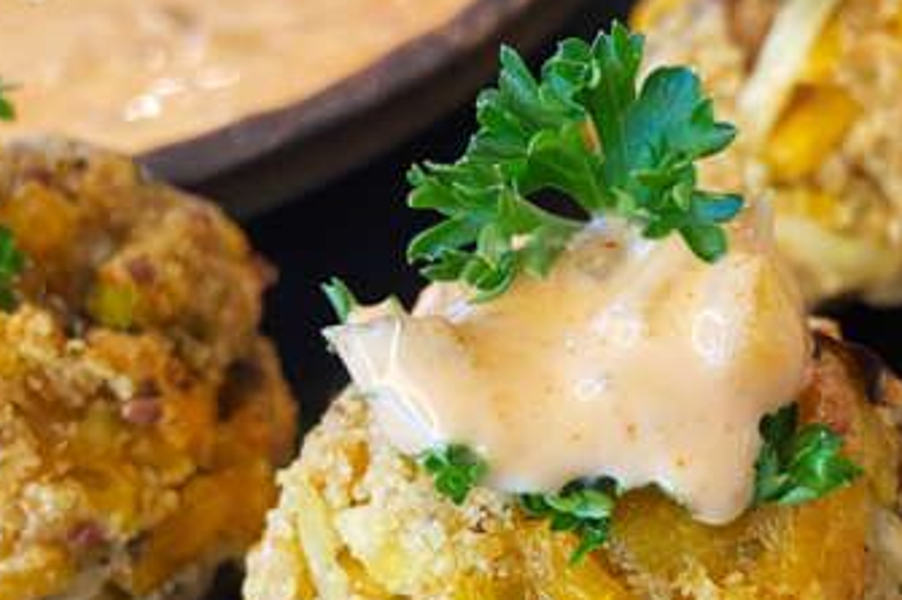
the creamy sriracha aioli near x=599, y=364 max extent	2.9 cm
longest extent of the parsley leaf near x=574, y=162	2.2 cm
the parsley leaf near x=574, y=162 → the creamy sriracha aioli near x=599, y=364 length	1.3 cm
